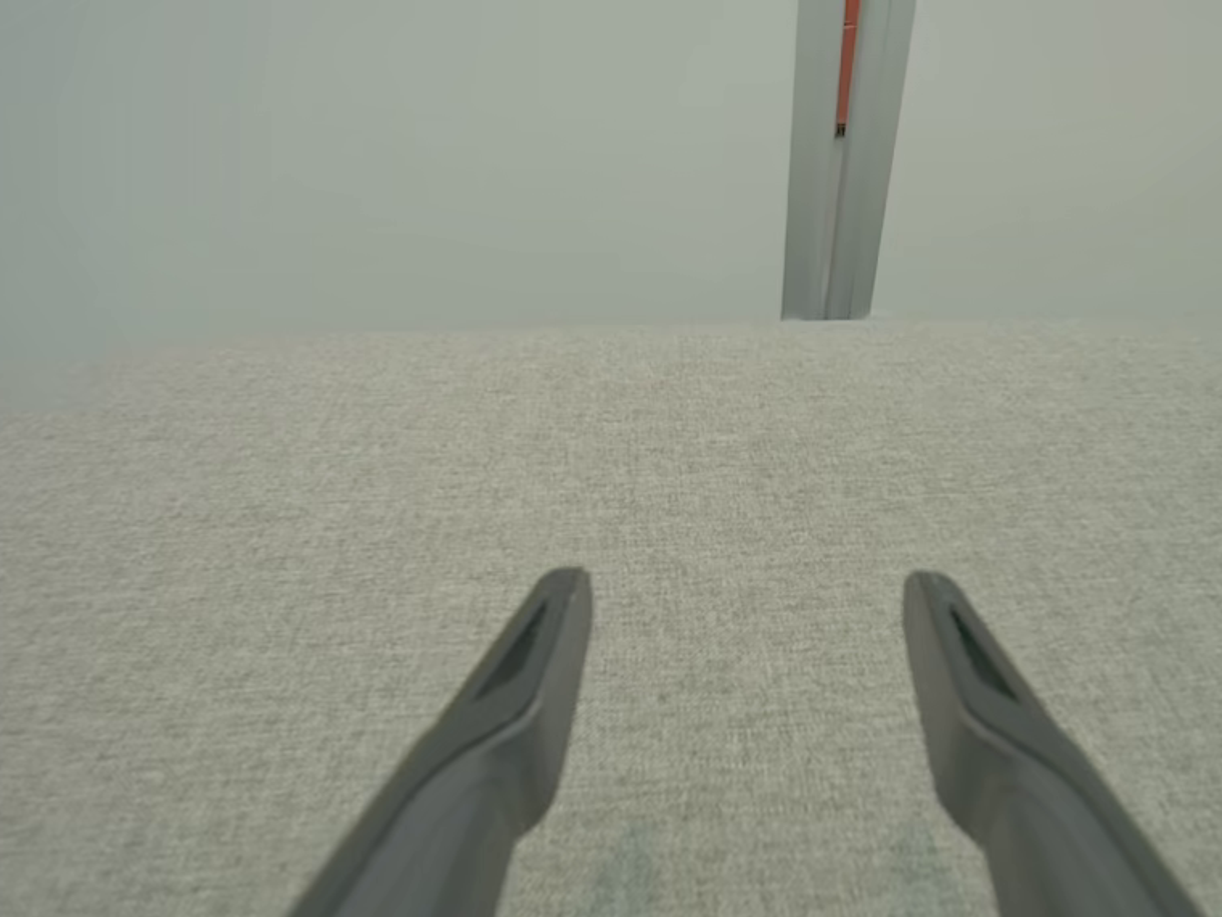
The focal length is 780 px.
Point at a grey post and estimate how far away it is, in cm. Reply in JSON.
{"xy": [838, 163], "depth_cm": 58.7}
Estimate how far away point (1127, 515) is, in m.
0.21
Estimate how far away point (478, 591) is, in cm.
18.0
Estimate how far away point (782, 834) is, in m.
0.14
